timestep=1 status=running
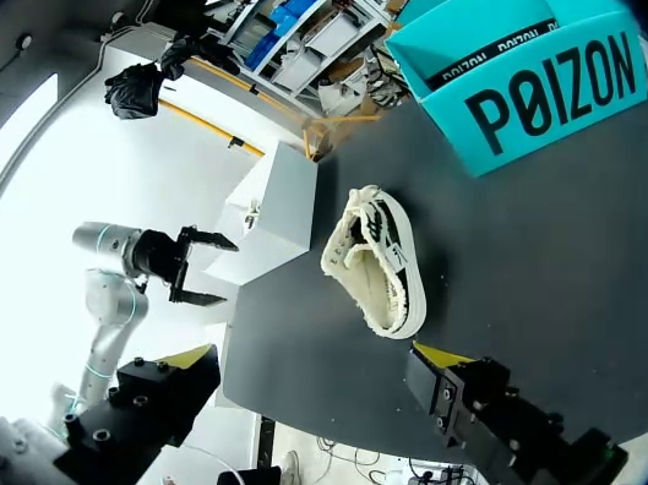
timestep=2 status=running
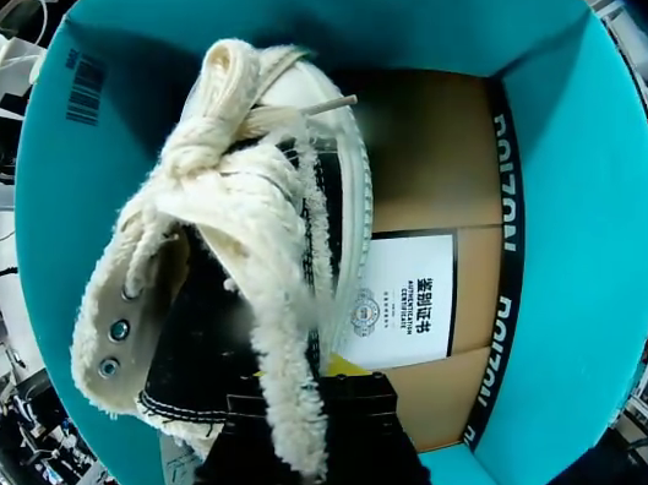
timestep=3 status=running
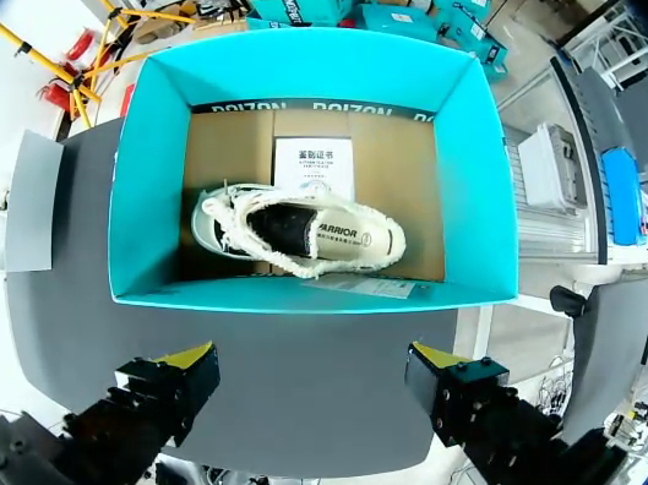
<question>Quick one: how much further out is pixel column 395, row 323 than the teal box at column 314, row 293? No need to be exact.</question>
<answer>11 centimeters</answer>
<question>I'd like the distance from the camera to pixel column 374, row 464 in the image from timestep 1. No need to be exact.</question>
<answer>86 centimeters</answer>
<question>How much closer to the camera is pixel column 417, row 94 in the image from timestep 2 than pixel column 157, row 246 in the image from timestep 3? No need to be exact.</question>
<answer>9 centimeters</answer>
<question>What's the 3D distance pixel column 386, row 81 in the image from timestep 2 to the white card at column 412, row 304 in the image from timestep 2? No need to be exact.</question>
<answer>18 centimeters</answer>
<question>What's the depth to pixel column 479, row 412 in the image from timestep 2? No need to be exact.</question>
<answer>19 centimeters</answer>
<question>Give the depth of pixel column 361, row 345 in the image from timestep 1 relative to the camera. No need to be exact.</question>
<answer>37 centimeters</answer>
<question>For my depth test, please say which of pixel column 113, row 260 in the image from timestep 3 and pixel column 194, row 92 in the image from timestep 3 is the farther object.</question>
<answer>pixel column 194, row 92 in the image from timestep 3</answer>
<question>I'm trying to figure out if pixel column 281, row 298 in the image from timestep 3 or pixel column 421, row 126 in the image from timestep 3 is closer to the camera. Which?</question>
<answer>pixel column 281, row 298 in the image from timestep 3</answer>
